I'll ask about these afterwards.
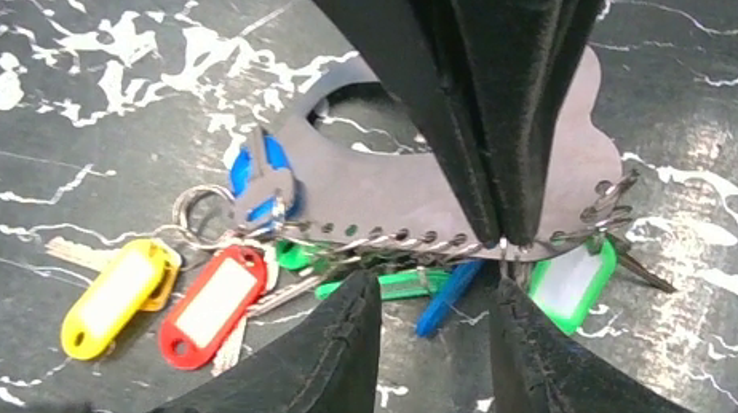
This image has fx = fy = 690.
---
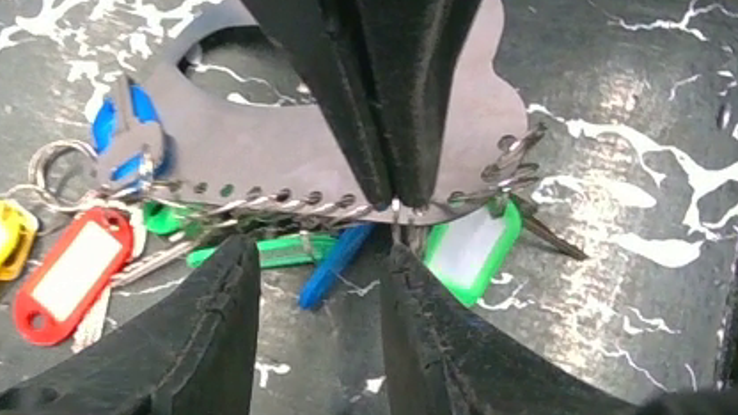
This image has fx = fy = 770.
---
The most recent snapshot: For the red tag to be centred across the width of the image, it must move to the right.
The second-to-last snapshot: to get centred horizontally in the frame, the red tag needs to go right.
